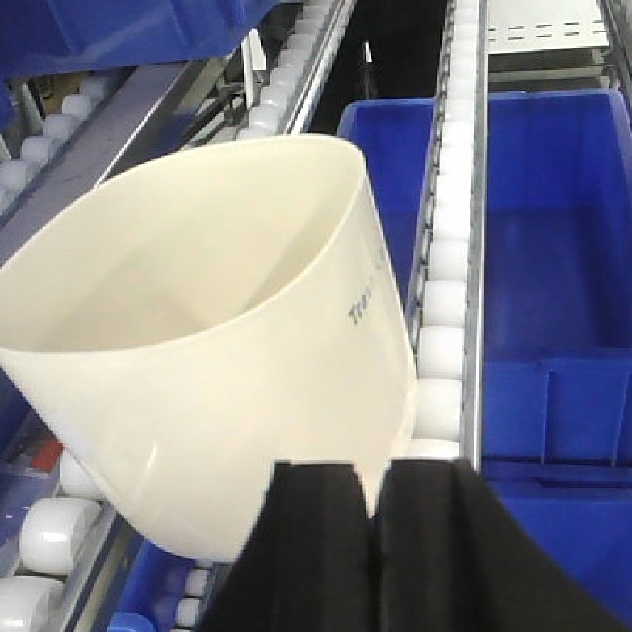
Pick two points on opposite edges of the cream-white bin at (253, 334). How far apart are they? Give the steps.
Physical span ≈ 12.7 cm
Edge pixels: (43, 419), (393, 279)
Span in pixels = sqrt((393 - 43)^2 + (419 - 279)^2) = 377 px
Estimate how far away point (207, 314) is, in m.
0.350
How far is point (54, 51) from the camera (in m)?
0.590
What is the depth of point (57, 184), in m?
0.464
